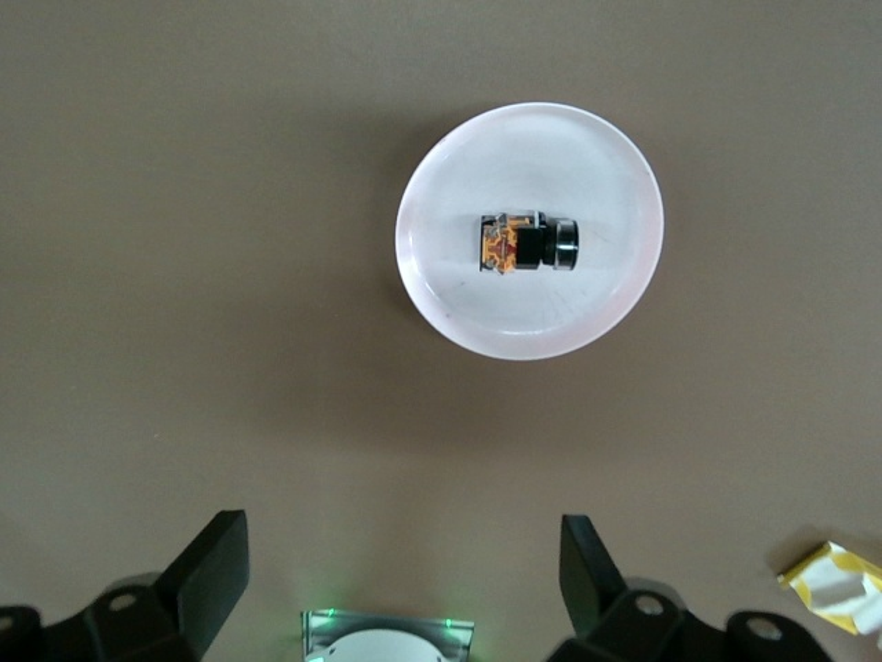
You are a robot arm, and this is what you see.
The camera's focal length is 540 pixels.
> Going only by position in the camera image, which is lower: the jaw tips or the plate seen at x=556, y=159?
The jaw tips
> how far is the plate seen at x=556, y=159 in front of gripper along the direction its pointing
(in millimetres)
212 millimetres
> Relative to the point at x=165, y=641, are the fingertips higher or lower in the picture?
Higher
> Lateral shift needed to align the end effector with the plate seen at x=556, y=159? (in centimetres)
Right 9 centimetres
